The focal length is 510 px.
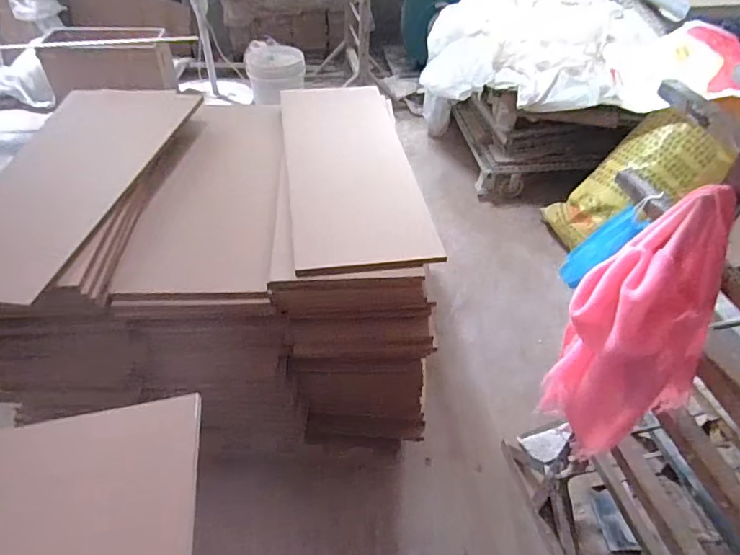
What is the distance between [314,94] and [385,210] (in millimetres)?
633

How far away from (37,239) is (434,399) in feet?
4.199

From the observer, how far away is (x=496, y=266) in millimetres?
2197

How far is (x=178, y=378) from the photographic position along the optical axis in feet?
4.059

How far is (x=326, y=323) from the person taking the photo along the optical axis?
107.5cm

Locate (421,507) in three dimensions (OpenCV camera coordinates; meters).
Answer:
(0.147, 0.658, 1.431)

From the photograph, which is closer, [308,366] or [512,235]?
[308,366]

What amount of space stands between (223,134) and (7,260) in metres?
0.660

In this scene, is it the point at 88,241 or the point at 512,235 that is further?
the point at 512,235

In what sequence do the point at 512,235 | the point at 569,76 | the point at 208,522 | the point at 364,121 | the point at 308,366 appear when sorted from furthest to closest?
1. the point at 512,235
2. the point at 569,76
3. the point at 364,121
4. the point at 208,522
5. the point at 308,366

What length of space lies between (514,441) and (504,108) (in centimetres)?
146.5

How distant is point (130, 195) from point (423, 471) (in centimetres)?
109.0

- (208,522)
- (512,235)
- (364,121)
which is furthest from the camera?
(512,235)

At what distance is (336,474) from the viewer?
4.473 ft

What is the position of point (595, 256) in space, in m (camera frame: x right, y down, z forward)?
(0.409, -0.035, 0.935)

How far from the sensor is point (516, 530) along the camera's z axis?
4.473 feet

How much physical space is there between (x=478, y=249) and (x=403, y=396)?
3.811 ft

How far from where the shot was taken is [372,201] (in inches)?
46.16

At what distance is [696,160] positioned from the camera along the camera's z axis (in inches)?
76.19

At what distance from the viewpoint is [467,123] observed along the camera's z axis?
8.782ft

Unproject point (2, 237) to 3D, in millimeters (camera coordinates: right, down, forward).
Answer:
(-956, -101, 1341)

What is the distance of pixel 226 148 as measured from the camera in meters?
1.434

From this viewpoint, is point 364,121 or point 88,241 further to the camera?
point 364,121
